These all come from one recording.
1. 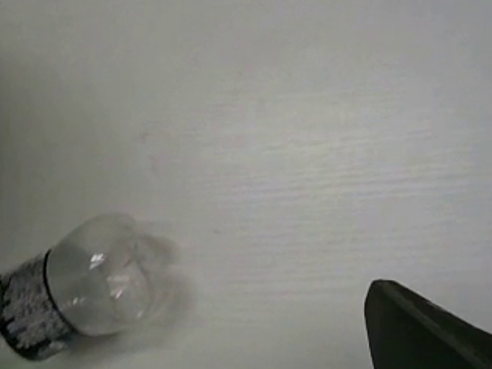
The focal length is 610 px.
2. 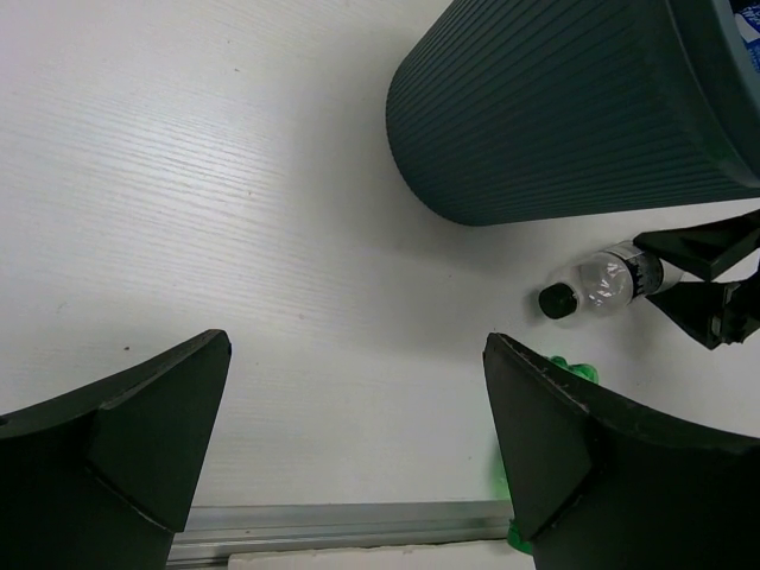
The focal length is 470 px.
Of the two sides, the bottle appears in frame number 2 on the right.
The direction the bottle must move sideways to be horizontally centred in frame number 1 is right.
